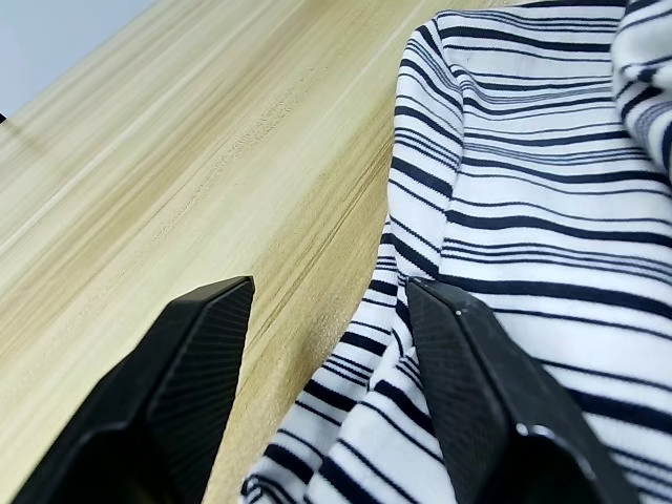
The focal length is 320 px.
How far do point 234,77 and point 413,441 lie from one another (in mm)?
276

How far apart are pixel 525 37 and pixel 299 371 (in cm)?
17.9

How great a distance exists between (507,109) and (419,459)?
0.455 feet

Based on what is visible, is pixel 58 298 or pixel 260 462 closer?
pixel 260 462

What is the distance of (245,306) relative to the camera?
91 millimetres

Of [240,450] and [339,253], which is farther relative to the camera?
[339,253]

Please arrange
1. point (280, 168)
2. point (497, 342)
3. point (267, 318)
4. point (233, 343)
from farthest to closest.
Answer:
1. point (280, 168)
2. point (267, 318)
3. point (233, 343)
4. point (497, 342)

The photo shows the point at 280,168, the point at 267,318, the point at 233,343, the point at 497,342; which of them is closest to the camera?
the point at 497,342

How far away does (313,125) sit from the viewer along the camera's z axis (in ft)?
0.581

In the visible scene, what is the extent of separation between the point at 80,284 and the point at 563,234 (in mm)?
219

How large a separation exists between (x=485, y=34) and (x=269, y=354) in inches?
6.90

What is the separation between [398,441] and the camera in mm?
79

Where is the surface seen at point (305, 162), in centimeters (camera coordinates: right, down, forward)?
(-1.7, -5.5, 16.3)

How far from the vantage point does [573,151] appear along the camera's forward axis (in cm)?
11.0

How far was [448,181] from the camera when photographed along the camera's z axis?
11.8 centimetres

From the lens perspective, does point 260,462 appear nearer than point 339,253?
Yes

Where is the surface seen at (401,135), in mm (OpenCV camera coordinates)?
(25, -53, 126)

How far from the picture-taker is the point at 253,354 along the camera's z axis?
0.382ft

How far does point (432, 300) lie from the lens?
7.5 centimetres

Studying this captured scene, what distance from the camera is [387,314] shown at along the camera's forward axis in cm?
10.4

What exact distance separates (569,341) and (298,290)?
0.087m

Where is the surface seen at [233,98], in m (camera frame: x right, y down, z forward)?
(-0.075, -0.123, 0.229)

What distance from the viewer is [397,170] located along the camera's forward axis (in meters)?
0.121
